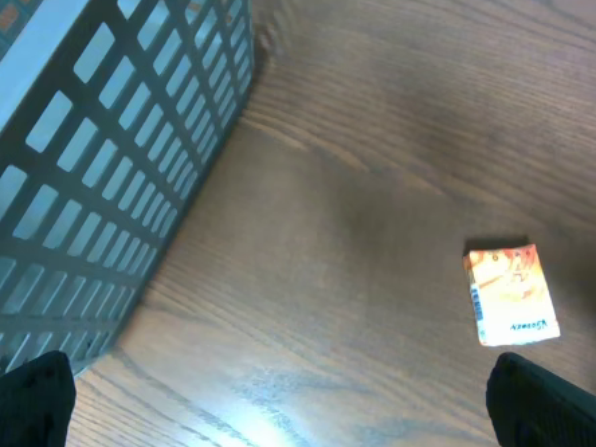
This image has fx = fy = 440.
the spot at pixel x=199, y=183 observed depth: 395 millimetres
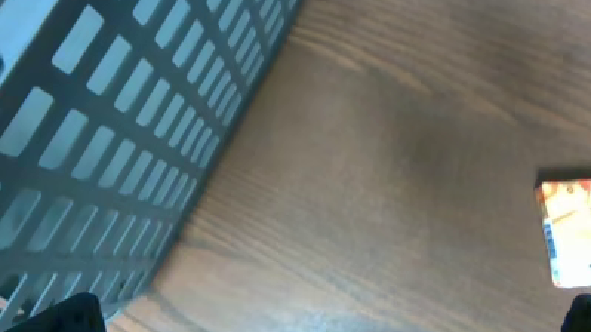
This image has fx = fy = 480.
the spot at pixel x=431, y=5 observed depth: 417 millimetres
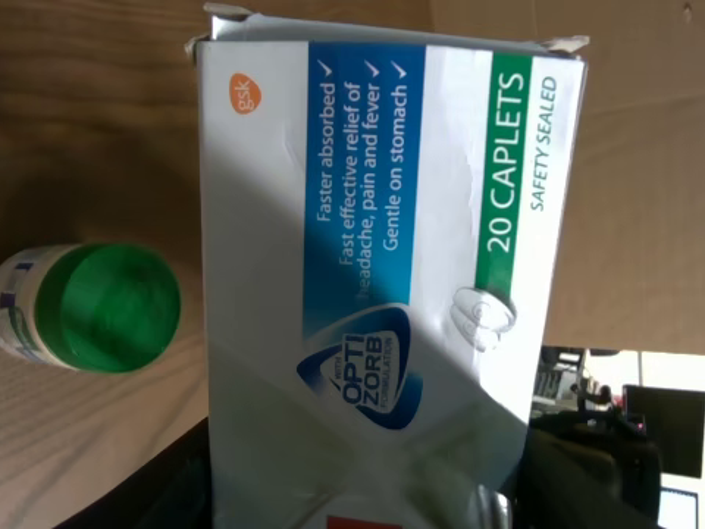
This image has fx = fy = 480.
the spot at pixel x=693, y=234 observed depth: 710 millimetres
